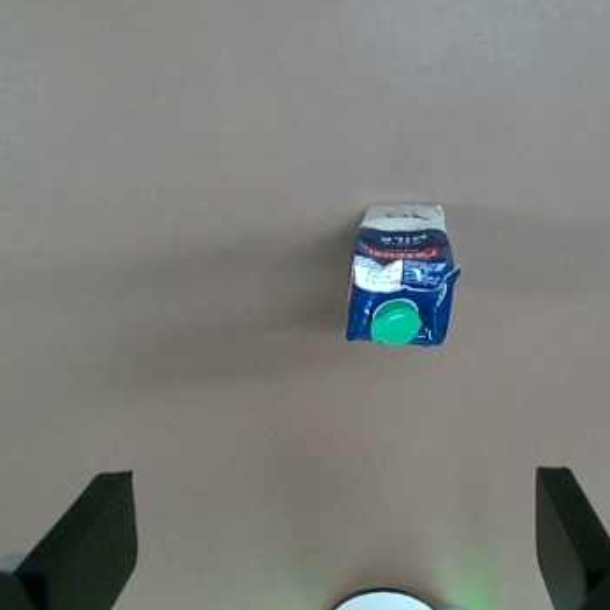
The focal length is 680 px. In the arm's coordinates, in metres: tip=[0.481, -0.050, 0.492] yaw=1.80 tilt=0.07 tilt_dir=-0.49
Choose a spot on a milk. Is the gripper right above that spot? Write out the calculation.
Milk: at (403, 283)
Spot straight below the gripper: (385, 222)
Gap right in the image ~ 0.015 m
Gap up in the image ~ -0.025 m
Image right, in the arm's axes = (cos(yaw), sin(yaw)) = (cos(1.80), sin(1.80)) = (-0.227, 0.974)
Image up, in the arm's axes = (-sin(yaw), cos(yaw)) = (-0.974, -0.227)
Move = gap right * image right + gap up * image up = 0.015 * (-0.227, 0.974) + (-0.025) * (-0.974, -0.227) = (0.021, 0.020) m
Goal = tip + move = (0.481, -0.050) + (0.021, 0.020) = (0.502, -0.030) m
Distance to move = sqrt(0.021**2 + 0.020**2) = 0.029 m
Lined up (within 0.02 m)? 0.029 >= 0.02, so no
